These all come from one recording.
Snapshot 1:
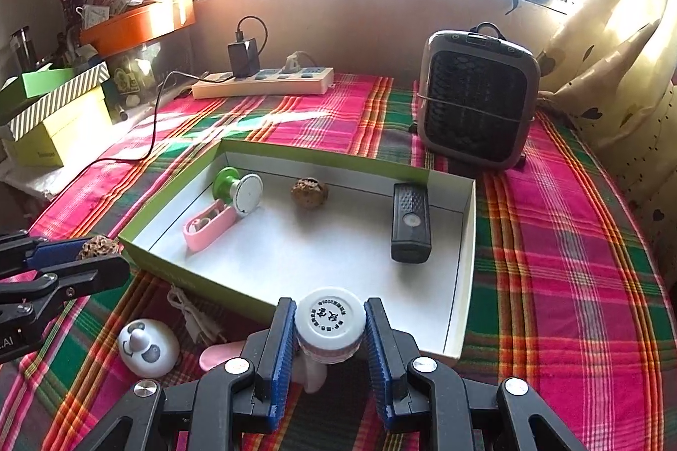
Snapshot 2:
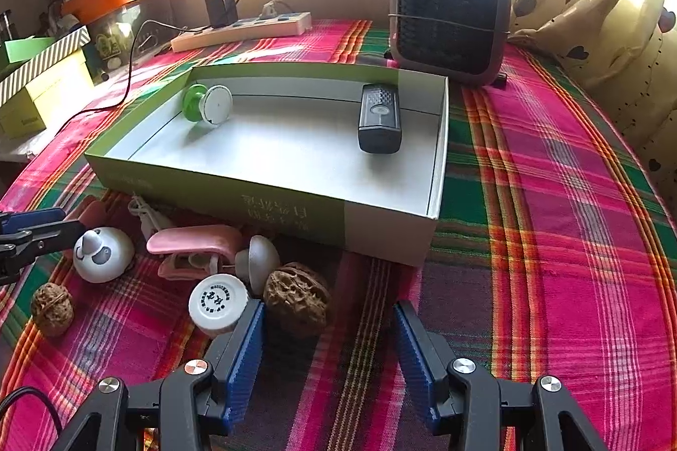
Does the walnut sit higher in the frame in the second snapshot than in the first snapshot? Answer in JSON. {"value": "no"}
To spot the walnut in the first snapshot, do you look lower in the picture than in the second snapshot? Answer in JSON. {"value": "no"}
